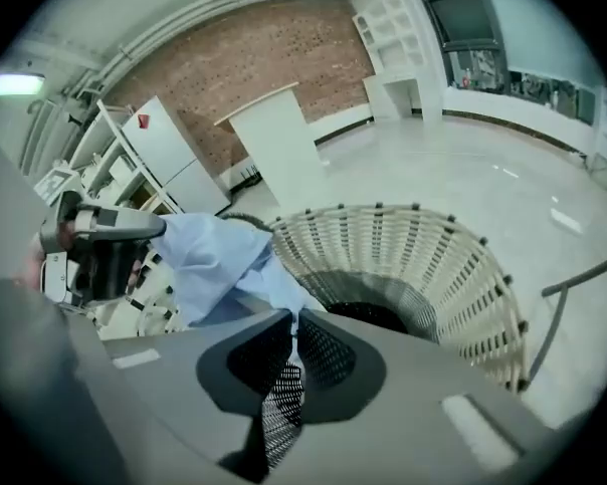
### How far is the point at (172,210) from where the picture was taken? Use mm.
1363

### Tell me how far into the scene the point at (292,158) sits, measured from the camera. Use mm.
989

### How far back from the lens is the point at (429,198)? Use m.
0.616

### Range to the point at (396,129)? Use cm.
145.4

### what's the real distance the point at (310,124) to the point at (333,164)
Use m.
1.193

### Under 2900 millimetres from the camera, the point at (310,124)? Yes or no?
yes

